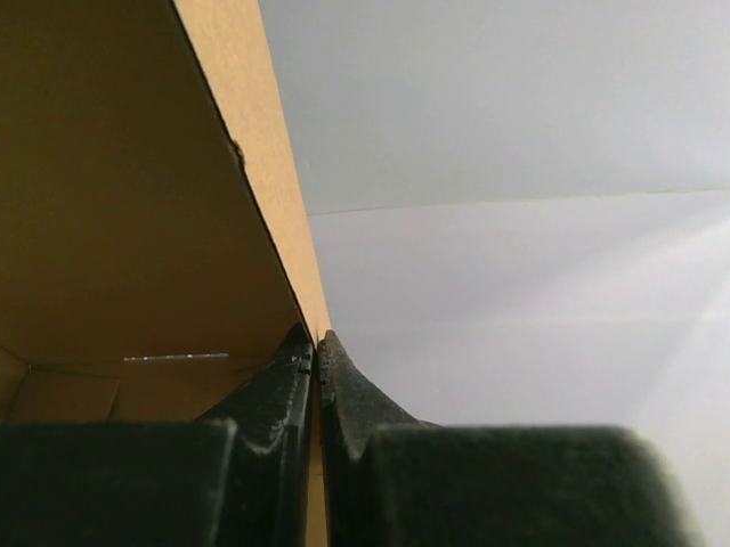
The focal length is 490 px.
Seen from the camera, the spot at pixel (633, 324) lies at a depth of 85.9 centimeters.
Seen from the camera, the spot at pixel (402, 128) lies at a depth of 74.2 centimeters.
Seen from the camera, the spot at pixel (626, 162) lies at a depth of 87.5 centimeters.
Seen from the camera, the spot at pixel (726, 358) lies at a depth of 82.9 centimeters.
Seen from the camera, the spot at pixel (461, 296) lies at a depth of 89.4 centimeters.
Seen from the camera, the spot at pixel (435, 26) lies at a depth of 58.0 centimeters.
